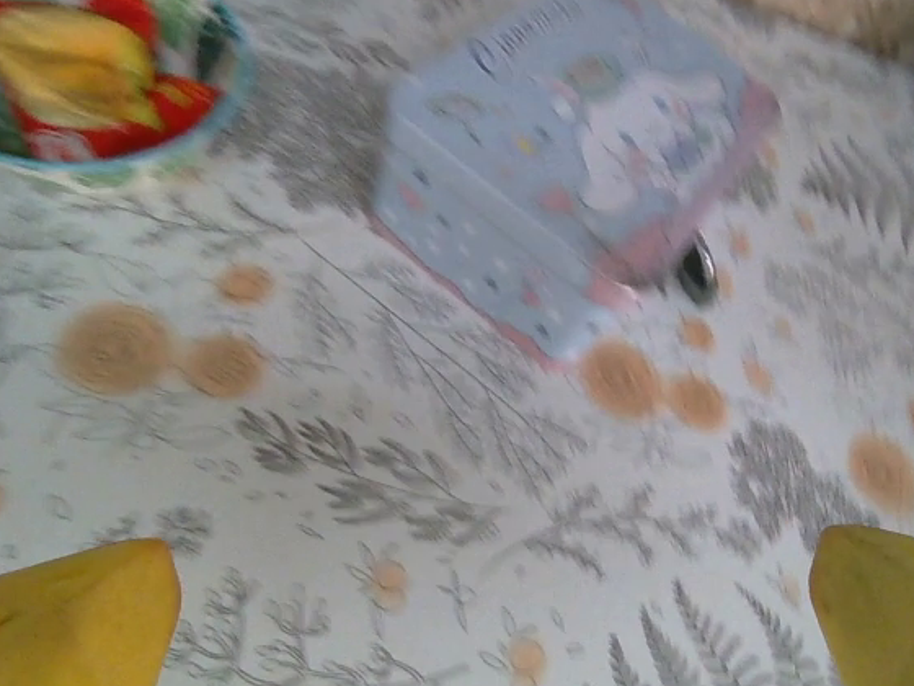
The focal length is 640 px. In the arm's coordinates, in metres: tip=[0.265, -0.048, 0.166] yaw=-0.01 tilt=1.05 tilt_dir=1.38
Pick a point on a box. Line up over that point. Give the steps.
Box: at (560, 152)
Going straight down, the gripper lands at: (358, 661)
Offset right in the image ≈ 0.053 m
Offset up in the image ≈ 0.179 m
Image right, in the arm's axes = (cos(yaw), sin(yaw)) = (cos(-0.01), sin(-0.01)) = (1.000, -0.010)
Image up, in the arm's axes = (-sin(yaw), cos(yaw)) = (0.010, 1.000)
Move = offset right × image right + offset up × image up = 0.053 × (1.000, -0.010) + 0.179 × (0.010, 1.000) = (0.055, 0.178) m
Goal = tip + move = (0.265, -0.048) + (0.055, 0.178) = (0.320, 0.130) m
Distance to move = √(0.055² + 0.178²) = 0.186 m
Lined up to begin with (within 0.02 m)? 0.186 ≥ 0.02, so no
